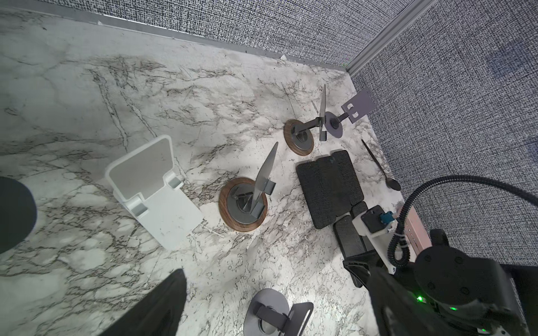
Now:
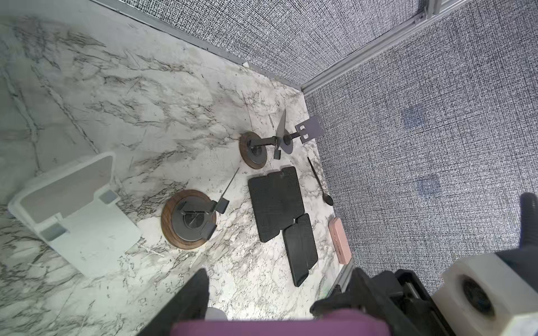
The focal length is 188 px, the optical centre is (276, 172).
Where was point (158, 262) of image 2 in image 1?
[219, 242]
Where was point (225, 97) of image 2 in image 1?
[266, 91]
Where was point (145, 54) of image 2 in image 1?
[195, 66]
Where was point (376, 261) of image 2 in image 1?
[473, 256]
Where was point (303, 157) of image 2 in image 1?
[356, 140]
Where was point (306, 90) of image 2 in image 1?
[352, 69]
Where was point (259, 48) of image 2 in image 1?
[295, 37]
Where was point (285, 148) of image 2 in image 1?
[334, 132]
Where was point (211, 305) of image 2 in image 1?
[270, 286]
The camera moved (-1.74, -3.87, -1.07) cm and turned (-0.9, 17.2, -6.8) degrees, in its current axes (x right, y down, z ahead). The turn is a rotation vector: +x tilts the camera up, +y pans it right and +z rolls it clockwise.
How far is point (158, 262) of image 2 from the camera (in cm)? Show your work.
In image 1: (219, 242)
Lens distortion: small
Corrected for the turn = (219, 242) rotated by (0.9, -17.2, 6.8) degrees = (140, 238)
Disparity in y = 238 - 262 = -24 px
Pixels from centre = 238 - 172 = 66 px
Depth = (focal length * move down - pixels from centre * move ahead) / disparity = (188 * (-3.87) - 66 * (-1.07)) / (-24) = (-727.56 - (-70.62)) / (-24) = -656.94 / (-24) = 27.4 cm
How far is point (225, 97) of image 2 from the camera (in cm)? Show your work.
In image 1: (266, 91)
Lens distortion: small
Corrected for the turn = (266, 91) rotated by (0.9, -17.2, 6.8) degrees = (217, 79)
Disparity in y = 79 - 97 = -18 px
Pixels from centre = 79 - 172 = -93 px
Depth = (focal length * move down - pixels from centre * move ahead) / disparity = (188 * (-3.87) - (-93) * (-1.07)) / (-18) = (-727.56 - 99.51) / (-18) = -827.07 / (-18) = 45.9 cm
